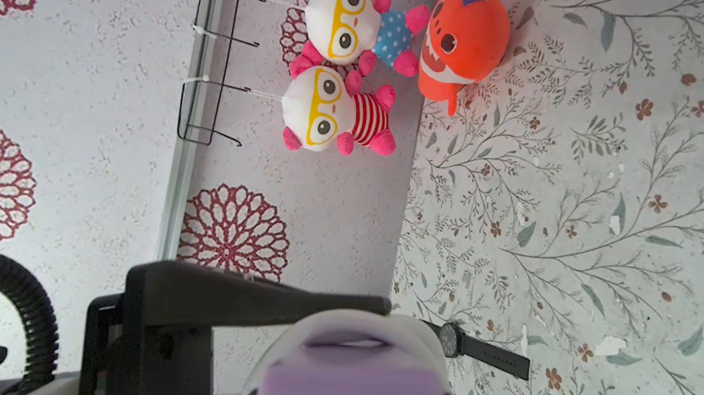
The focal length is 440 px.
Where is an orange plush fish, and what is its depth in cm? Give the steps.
Position in the image: (470, 29)
Opposite edges: (430, 16), (493, 69)
Size in the image = √((493 − 430)² + (69 − 16)²) = 82 px
Real size ≈ 10.0 cm
Distance = focal length × real size / size in the image = 440 × 10.0 / 82 = 53.7 cm
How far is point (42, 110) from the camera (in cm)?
62.8
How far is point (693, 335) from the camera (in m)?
0.325
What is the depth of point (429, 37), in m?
0.574
